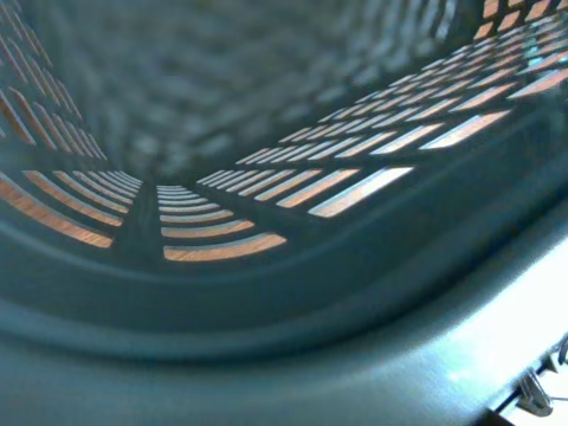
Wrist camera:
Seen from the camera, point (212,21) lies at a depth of 0.29 m.
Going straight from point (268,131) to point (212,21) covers 0.09 m.
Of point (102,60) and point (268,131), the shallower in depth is point (102,60).
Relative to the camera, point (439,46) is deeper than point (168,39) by 0.07 m.
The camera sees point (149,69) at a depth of 0.27 m.
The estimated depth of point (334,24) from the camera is 0.32 m.
